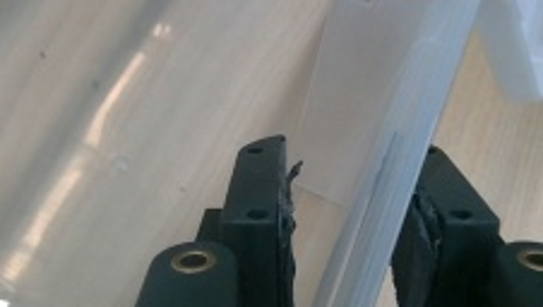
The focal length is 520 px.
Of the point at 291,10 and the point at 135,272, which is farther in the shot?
the point at 291,10

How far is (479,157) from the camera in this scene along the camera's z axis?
0.191m

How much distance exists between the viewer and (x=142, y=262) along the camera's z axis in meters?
0.166

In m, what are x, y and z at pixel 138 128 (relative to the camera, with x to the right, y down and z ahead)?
(-0.046, -0.009, 0.186)

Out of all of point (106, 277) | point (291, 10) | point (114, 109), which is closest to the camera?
point (106, 277)

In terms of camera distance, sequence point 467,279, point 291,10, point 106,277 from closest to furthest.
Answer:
point 467,279, point 106,277, point 291,10

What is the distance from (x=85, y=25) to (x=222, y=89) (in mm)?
58

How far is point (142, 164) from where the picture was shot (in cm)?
18.1

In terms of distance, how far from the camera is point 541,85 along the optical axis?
0.140 meters

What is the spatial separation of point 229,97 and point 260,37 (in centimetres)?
2.9

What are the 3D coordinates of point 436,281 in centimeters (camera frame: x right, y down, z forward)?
(2.6, 2.0, 8.0)

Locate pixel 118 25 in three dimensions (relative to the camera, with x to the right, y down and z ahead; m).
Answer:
(-0.057, -0.048, 0.203)

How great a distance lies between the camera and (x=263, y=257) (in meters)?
0.081

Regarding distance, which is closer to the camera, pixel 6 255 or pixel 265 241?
pixel 265 241

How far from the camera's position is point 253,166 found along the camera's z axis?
0.325 ft

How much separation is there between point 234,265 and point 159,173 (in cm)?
11.0

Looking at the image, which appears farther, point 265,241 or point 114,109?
point 114,109

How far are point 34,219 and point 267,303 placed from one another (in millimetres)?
116

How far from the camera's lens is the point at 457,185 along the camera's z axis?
8.9 cm

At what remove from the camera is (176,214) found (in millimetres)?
174

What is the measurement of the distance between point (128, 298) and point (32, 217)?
0.042m

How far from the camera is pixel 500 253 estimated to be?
74 mm
